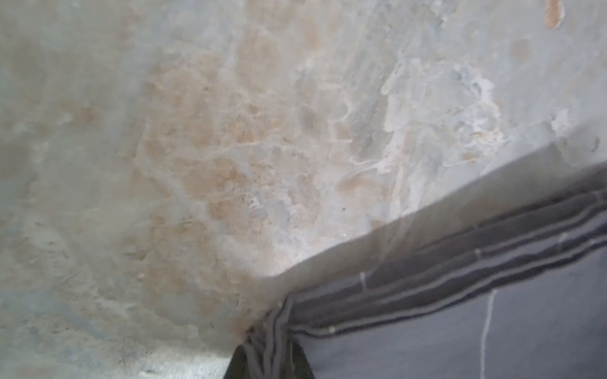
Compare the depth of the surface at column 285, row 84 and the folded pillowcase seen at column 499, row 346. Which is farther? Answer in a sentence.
The folded pillowcase seen at column 499, row 346 lies farther out.
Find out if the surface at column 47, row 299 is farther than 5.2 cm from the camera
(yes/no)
Yes
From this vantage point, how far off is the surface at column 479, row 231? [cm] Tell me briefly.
Somewhere near 11.1 cm.
